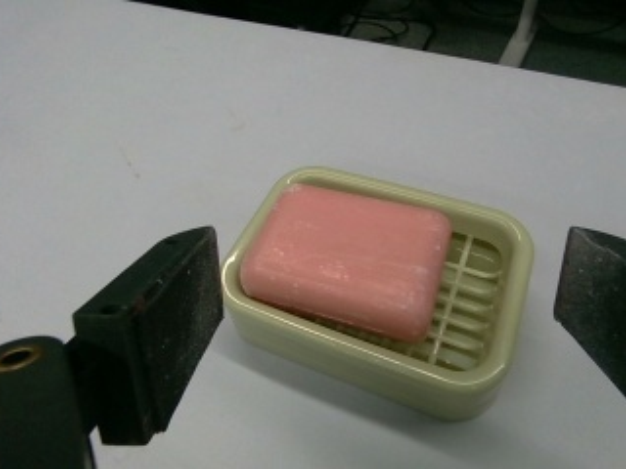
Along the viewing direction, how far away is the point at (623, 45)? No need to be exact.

About 138 cm.

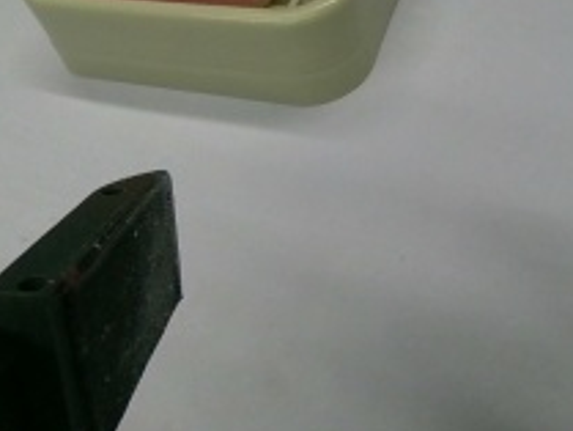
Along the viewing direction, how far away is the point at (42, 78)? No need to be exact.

About 23 cm.

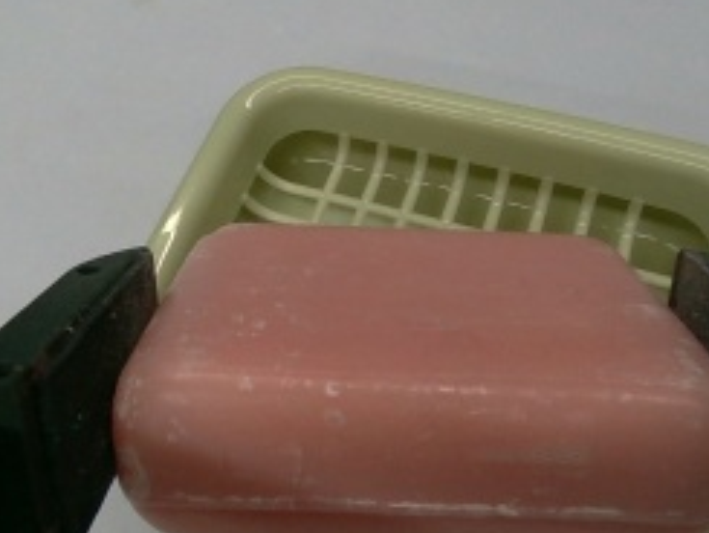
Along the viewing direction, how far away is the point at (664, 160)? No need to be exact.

About 13 cm.

